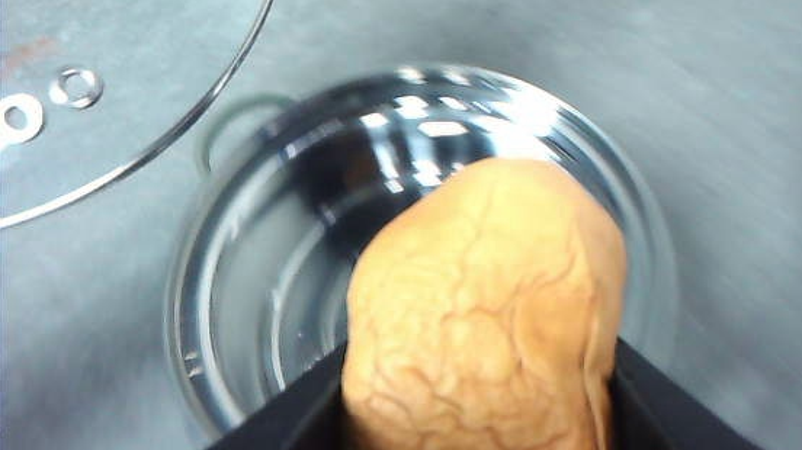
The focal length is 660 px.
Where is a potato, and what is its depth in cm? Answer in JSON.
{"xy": [484, 296], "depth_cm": 9.6}
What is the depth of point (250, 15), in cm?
56.1
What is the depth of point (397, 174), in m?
0.400
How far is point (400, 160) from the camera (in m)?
0.391
